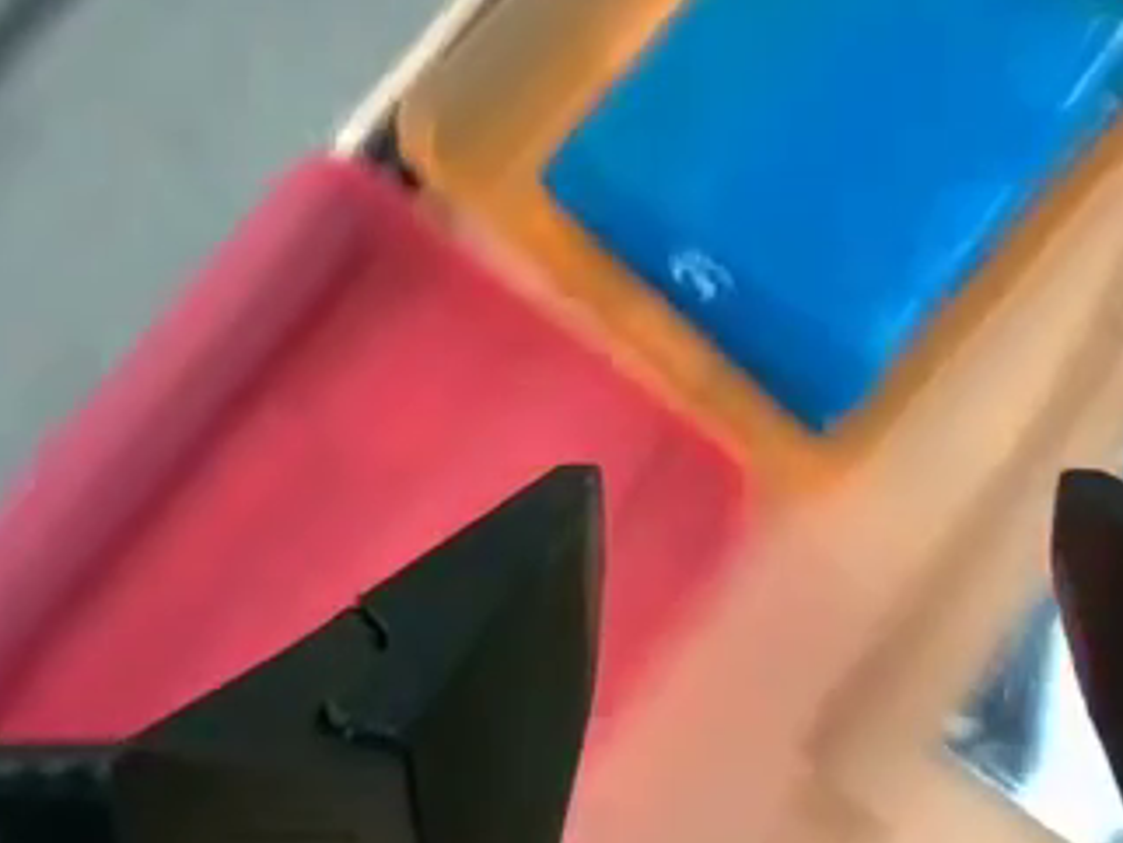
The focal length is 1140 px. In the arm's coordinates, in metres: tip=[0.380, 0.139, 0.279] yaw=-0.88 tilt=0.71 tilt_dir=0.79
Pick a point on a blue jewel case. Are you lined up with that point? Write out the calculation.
Blue jewel case: pixel (848, 117)
Going straight down, the gripper lands at: (844, 673)
Error right in the picture ≈ 0.009 m
Error up in the picture ≈ 0.178 m
Picture right, in the arm's axes = (cos(yaw), sin(yaw)) = (cos(-0.88), sin(-0.88)) = (0.637, -0.771)
Picture up, in the arm's axes = (-sin(yaw), cos(yaw)) = (0.771, 0.637)
Move = error right × picture right + error up × picture up = 0.009 × (0.637, -0.771) + 0.178 × (0.771, 0.637) = (0.143, 0.106) m
New position = tip + move = (0.380, 0.139) + (0.143, 0.106) = (0.523, 0.245) m
Length of the move = √(0.143² + 0.106²) = 0.178 m
Lined up (within 0.02 m)? 0.178 ≥ 0.02, so no
